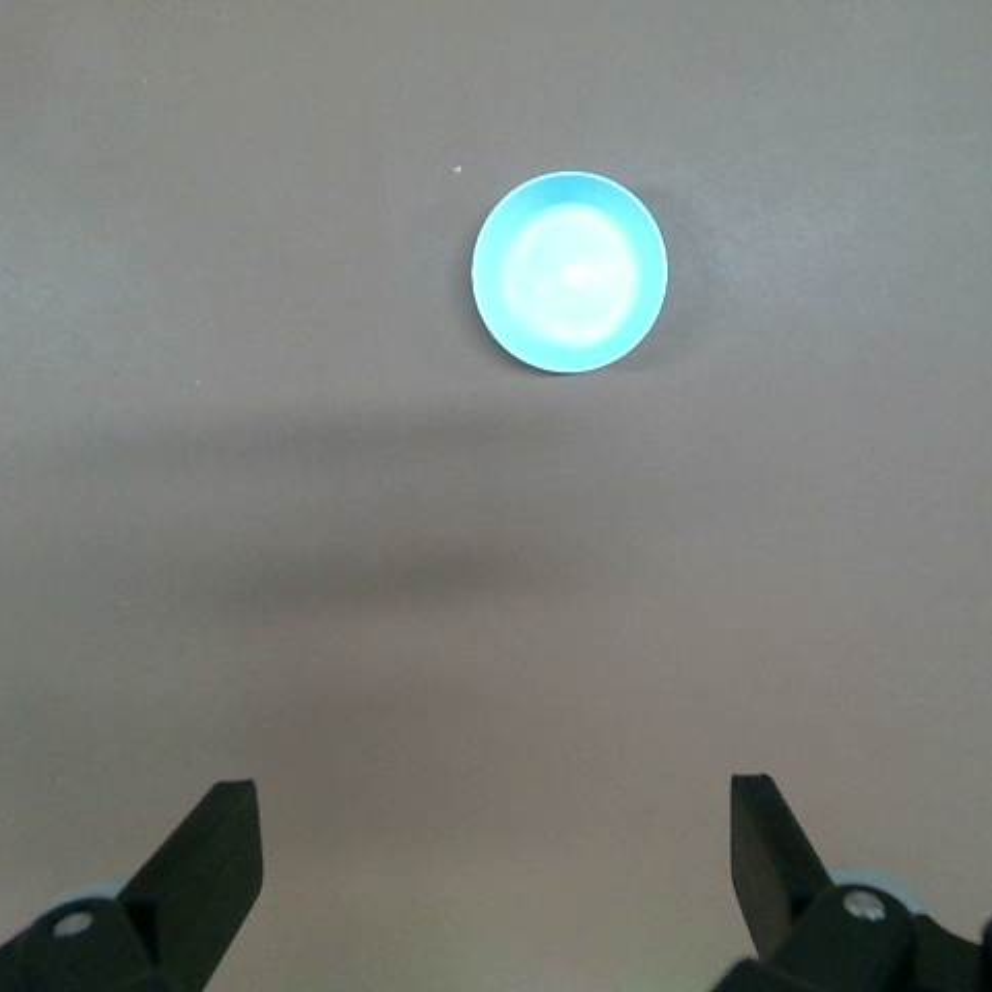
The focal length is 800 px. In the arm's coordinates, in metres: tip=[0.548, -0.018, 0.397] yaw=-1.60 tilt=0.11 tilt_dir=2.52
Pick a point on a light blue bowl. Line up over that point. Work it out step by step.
Light blue bowl: at (569, 269)
Spot straight below the gripper: (561, 468)
Offset right in the picture ~ 0.006 m
Offset up in the picture ~ 0.133 m
Picture right, in the arm's axes = (cos(yaw), sin(yaw)) = (cos(-1.60), sin(-1.60)) = (-0.029, -1.000)
Picture up, in the arm's axes = (-sin(yaw), cos(yaw)) = (1.000, -0.029)
Move = offset right * picture right + offset up * picture up = 0.006 * (-0.029, -1.000) + 0.133 * (1.000, -0.029) = (0.133, -0.010) m
Goal = tip + move = (0.548, -0.018) + (0.133, -0.010) = (0.681, -0.028) m
Distance to move = sqrt(0.133**2 + (-0.010)**2) = 0.133 m
Lined up to begin with (within 0.02 m)? 0.133 >= 0.02, so no
